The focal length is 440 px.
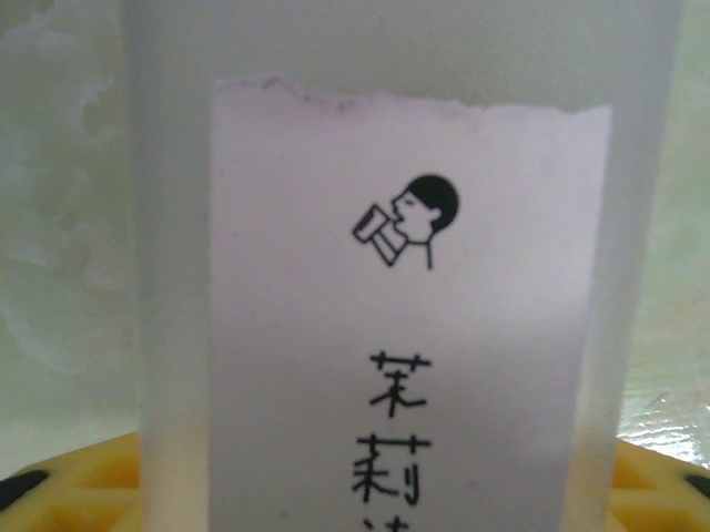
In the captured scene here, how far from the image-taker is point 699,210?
91 millimetres

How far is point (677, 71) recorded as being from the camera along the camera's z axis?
0.286 feet

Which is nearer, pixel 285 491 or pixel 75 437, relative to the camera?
pixel 285 491

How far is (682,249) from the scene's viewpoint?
0.092 meters

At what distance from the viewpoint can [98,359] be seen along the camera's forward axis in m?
0.102

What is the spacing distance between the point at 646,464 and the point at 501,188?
54mm

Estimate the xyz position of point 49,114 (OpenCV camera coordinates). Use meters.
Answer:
(-0.066, -0.033, 0.094)

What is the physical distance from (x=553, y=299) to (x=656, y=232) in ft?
0.202

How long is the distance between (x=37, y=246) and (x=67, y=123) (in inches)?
1.13

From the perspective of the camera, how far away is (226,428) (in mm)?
50

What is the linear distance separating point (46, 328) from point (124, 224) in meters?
0.032

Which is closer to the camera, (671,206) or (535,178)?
(535,178)

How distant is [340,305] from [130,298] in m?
0.072

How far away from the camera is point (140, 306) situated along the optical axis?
0.099 metres

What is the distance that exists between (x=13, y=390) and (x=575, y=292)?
0.406ft

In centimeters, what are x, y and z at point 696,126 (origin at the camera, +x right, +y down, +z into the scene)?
(7.0, -2.8, 8.9)

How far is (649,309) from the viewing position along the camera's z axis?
0.310 feet

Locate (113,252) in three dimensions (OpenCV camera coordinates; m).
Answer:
(-0.055, -0.003, 0.098)

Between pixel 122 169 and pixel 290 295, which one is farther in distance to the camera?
pixel 122 169

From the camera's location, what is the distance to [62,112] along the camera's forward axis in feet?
0.307

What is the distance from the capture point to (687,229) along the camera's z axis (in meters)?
0.092
